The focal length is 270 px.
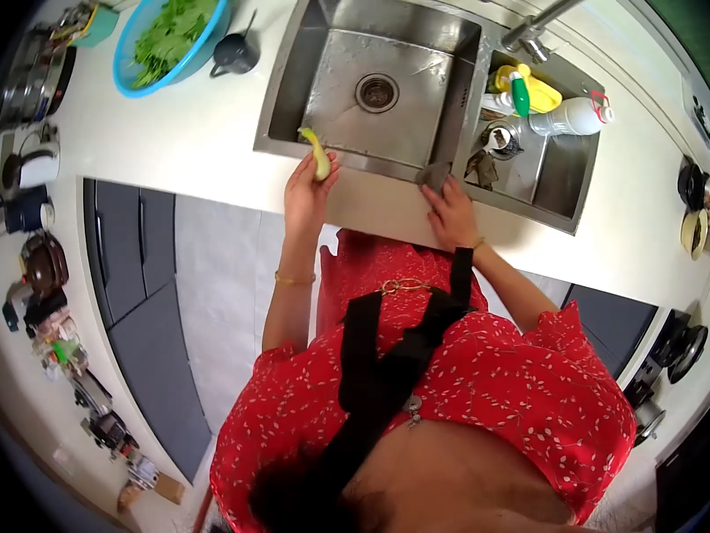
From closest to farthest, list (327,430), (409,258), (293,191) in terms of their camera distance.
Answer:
(327,430)
(293,191)
(409,258)

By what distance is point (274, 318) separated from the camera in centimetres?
37.6

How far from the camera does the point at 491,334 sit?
207 millimetres

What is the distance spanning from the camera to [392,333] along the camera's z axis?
0.833 feet

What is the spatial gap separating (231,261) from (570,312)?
1495 millimetres

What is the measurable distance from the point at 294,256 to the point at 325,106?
0.469m

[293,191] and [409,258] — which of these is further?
[409,258]

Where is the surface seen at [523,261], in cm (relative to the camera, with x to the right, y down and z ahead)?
(38.2, -0.6, 53.7)

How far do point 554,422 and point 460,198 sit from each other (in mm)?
415

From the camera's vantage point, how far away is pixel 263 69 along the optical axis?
422 mm

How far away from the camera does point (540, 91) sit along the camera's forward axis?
1.236 ft

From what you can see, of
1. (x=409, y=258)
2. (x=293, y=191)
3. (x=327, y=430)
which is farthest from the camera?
(x=409, y=258)

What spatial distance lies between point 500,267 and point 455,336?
24.4 centimetres

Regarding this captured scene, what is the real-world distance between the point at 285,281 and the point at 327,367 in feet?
0.584

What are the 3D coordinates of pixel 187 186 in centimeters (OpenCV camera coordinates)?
(-38.5, -17.2, 51.7)

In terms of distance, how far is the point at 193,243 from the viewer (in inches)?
51.24

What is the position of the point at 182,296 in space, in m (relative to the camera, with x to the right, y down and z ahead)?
(-1.107, 0.202, 1.486)

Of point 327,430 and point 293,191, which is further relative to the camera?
point 293,191

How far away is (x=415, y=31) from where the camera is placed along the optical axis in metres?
0.505

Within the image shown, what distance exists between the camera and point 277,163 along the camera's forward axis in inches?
19.69

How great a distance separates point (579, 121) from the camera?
0.390 metres

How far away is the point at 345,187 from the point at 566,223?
51.1 cm
